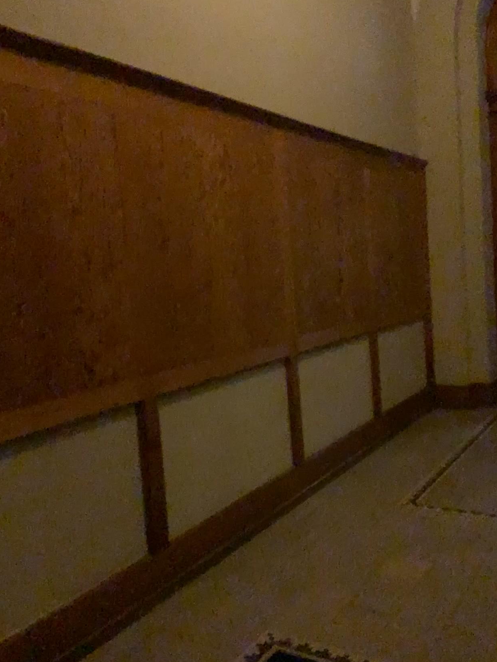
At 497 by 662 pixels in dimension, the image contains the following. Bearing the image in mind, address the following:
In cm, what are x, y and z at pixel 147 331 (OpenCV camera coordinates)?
(-43, 0, 278)

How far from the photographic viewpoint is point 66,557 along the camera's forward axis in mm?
2425

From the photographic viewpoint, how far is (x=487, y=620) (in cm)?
247

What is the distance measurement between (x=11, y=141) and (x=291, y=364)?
2.14 meters

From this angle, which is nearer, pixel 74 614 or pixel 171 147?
pixel 74 614

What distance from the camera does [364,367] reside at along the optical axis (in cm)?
473

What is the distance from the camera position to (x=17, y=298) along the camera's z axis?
2.21m

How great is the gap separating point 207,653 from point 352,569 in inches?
33.4

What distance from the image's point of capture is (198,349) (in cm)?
309

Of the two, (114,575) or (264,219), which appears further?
(264,219)

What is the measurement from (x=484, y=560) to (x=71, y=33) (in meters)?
2.84

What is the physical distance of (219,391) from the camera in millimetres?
3250

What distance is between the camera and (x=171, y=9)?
2964 mm

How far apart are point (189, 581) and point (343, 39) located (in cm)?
376

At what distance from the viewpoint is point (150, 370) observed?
2.80 metres

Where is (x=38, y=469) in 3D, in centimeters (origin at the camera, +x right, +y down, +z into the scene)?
(-75, 50, 232)

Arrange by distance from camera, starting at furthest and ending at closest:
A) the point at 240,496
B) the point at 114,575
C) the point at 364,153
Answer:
1. the point at 364,153
2. the point at 240,496
3. the point at 114,575

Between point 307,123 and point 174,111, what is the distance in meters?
1.33

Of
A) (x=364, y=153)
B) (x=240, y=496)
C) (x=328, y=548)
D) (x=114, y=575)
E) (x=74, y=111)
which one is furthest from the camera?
(x=364, y=153)

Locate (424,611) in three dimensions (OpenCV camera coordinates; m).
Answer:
(0.69, 1.10, 2.55)

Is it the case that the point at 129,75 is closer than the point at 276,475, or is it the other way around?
the point at 129,75

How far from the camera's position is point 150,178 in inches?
110

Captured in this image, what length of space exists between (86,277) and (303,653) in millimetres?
1595
